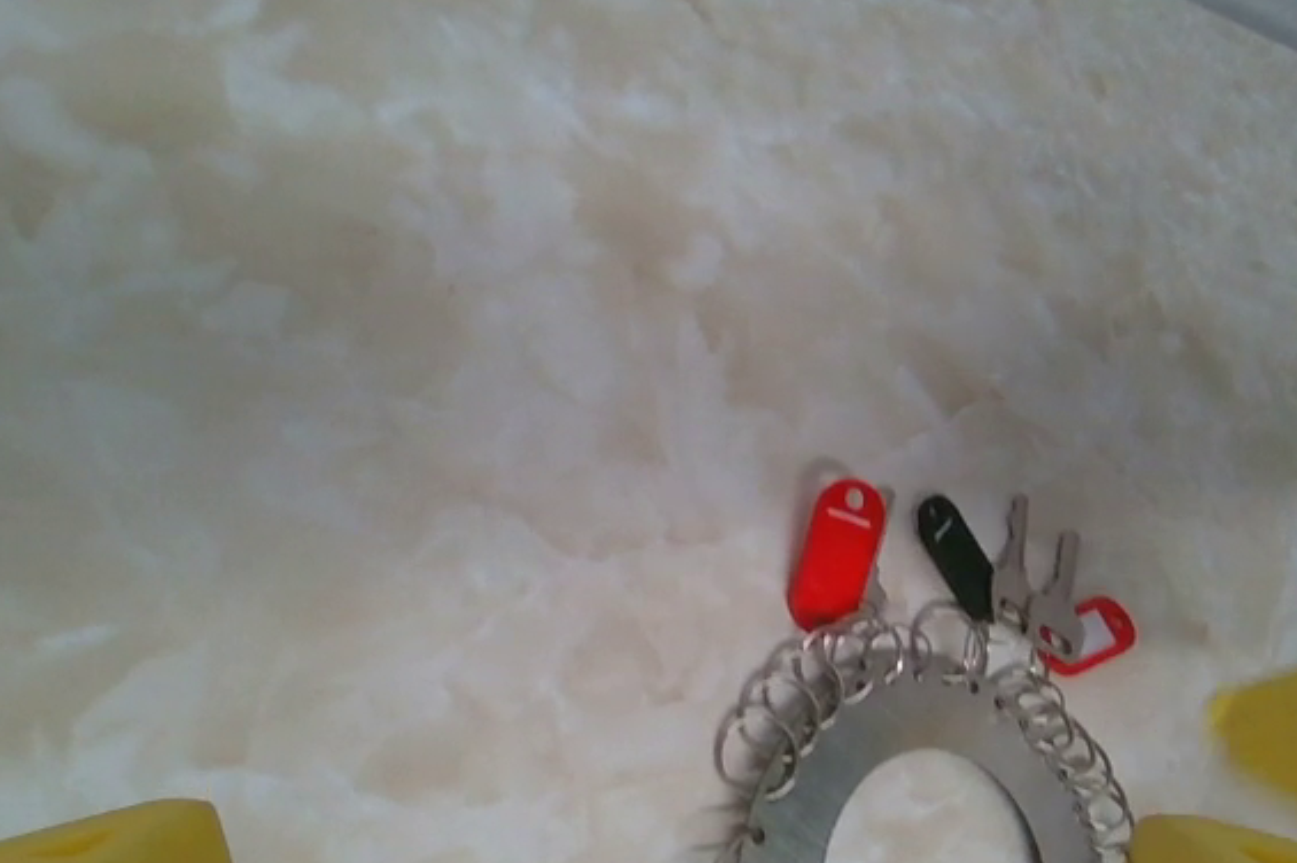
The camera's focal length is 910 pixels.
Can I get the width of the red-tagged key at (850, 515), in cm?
Around 2.2 centimetres across.
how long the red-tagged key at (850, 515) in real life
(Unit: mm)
45 millimetres.
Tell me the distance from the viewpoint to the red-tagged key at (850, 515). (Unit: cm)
Close to 27.1 centimetres.
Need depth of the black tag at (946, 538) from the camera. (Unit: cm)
Close to 29.6 centimetres.
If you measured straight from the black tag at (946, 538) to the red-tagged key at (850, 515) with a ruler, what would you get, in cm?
My estimate is 4.5 centimetres.
